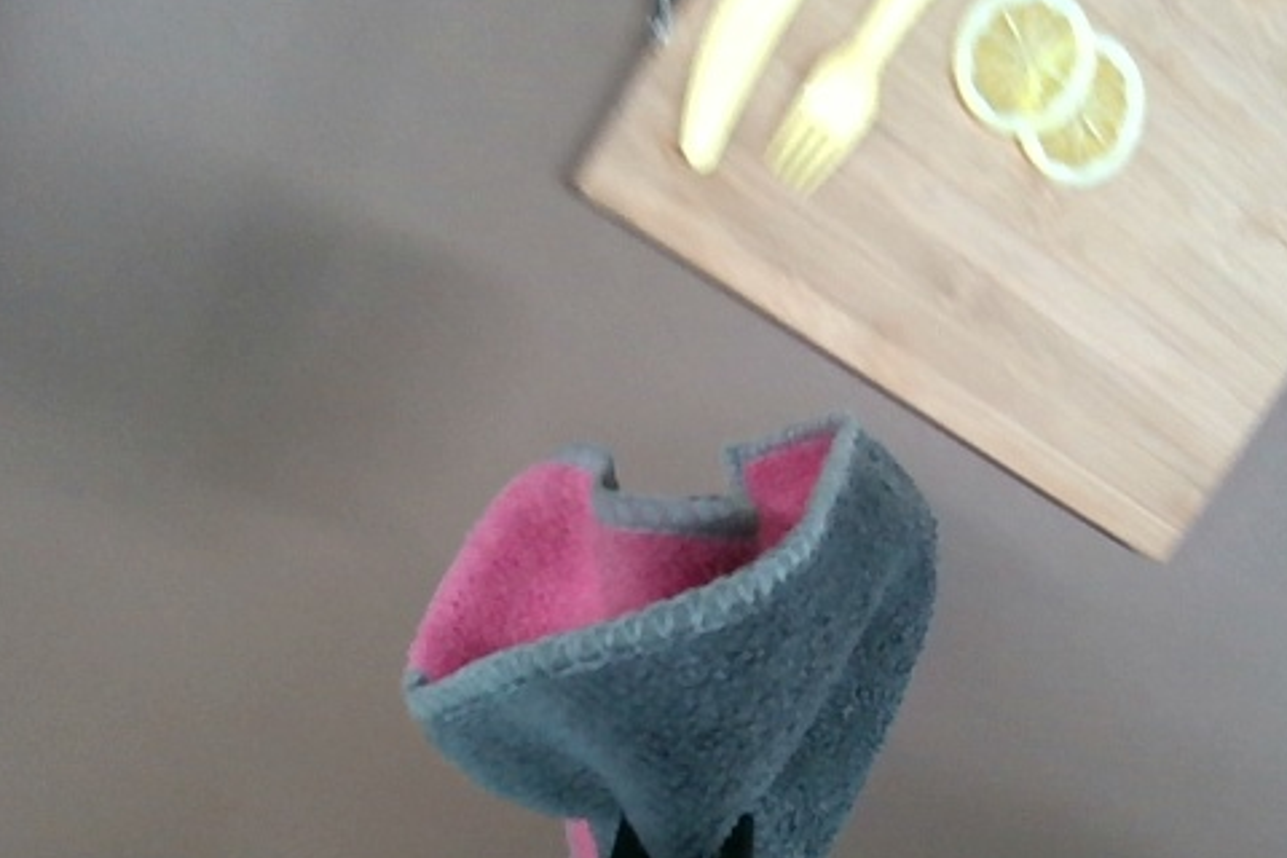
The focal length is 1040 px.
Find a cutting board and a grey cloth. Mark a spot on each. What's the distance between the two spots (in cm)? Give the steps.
Cutting board: pixel (1108, 333), depth ≈ 47.4 cm
Grey cloth: pixel (703, 709), depth ≈ 14.0 cm
Gap across the image ≈ 20.2 cm
Depth gap = 47.4 - 14.0 = 33.4 cm
Straight-line distance = √(gap across the image² + depth gap²) = √(20.2² + 33.4²) = 39.0 cm
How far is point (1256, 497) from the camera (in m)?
0.53
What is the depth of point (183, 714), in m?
0.44
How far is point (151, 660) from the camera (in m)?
0.43
